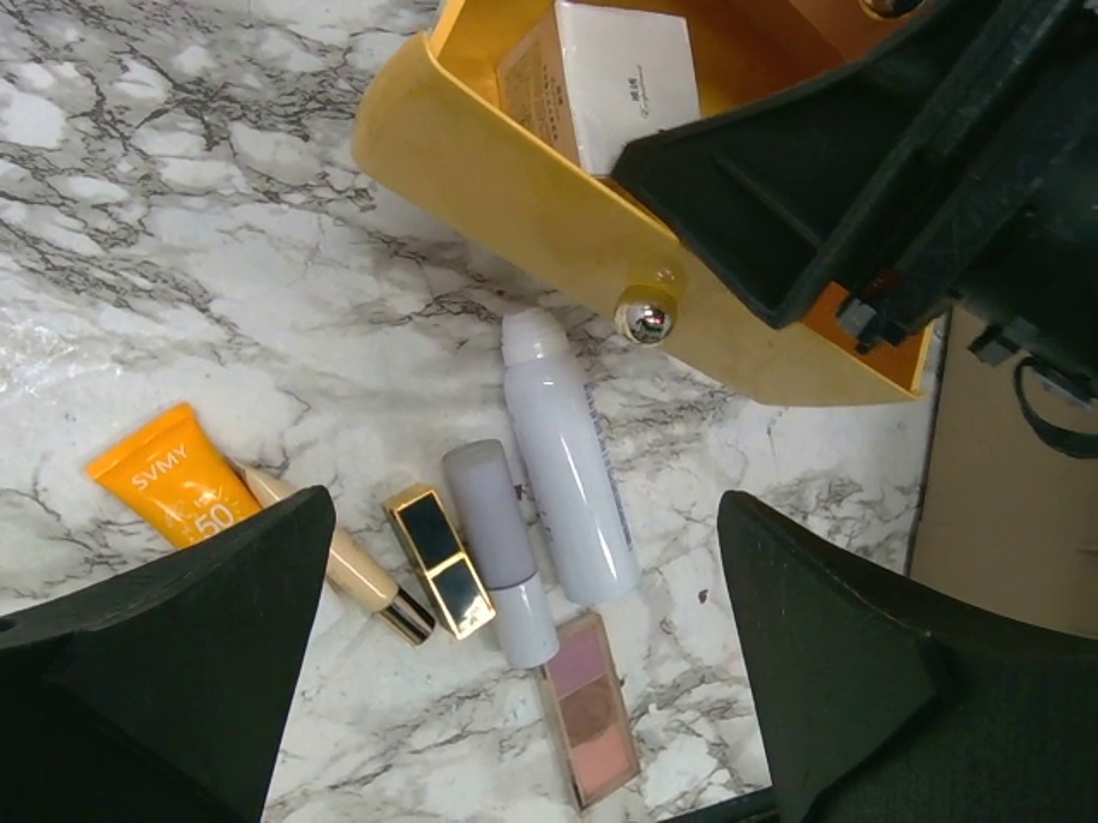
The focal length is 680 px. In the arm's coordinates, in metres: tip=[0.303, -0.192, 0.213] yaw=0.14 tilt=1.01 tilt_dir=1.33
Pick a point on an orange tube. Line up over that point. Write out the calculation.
Orange tube: at (165, 470)
Where the gripper would land: (331, 470)
Gap right in the picture: about -0.070 m
Gap up in the picture: about 0.002 m
Picture right, in the arm's axes = (cos(yaw), sin(yaw)) = (cos(0.14), sin(0.14)) = (0.990, 0.140)
Picture up, in the arm's axes = (-sin(yaw), cos(yaw)) = (-0.140, 0.990)
Move = gap right * picture right + gap up * picture up = -0.070 * (0.990, 0.140) + 0.002 * (-0.140, 0.990) = (-0.070, -0.008) m
Target = tip + move = (0.303, -0.192) + (-0.070, -0.008) = (0.233, -0.200) m
Length of the move = sqrt((-0.070)^2 + (-0.008)^2) = 0.070 m
Lined up before moving (within 0.02 m)? 0.070 >= 0.02, so no
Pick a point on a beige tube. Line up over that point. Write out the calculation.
Beige tube: at (355, 573)
Where the gripper would land: (331, 470)
Gap right in the picture: about 0.008 m
Gap up in the picture: about -0.047 m
Picture right, in the arm's axes = (cos(yaw), sin(yaw)) = (cos(0.14), sin(0.14)) = (0.990, 0.140)
Picture up, in the arm's axes = (-sin(yaw), cos(yaw)) = (-0.140, 0.990)
Move = gap right * picture right + gap up * picture up = 0.008 * (0.990, 0.140) + (-0.047) * (-0.140, 0.990) = (0.015, -0.045) m
Target = tip + move = (0.303, -0.192) + (0.015, -0.045) = (0.318, -0.237) m
Length of the move = sqrt(0.015^2 + (-0.045)^2) = 0.047 m
Lined up before moving (within 0.02 m)? 0.047 >= 0.02, so no
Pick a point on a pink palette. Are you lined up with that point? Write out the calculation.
Pink palette: at (585, 702)
Where the gripper would land: (331, 470)
Gap right in the picture: about 0.140 m
Gap up in the picture: about -0.136 m
Picture right, in the arm's axes = (cos(yaw), sin(yaw)) = (cos(0.14), sin(0.14)) = (0.990, 0.140)
Picture up, in the arm's axes = (-sin(yaw), cos(yaw)) = (-0.140, 0.990)
Move = gap right * picture right + gap up * picture up = 0.140 * (0.990, 0.140) + (-0.136) * (-0.140, 0.990) = (0.158, -0.115) m
Target = tip + move = (0.303, -0.192) + (0.158, -0.115) = (0.461, -0.307) m
Length of the move = sqrt(0.158^2 + (-0.115)^2) = 0.195 m
Lined up (within 0.02 m)? 0.195 >= 0.02, so no
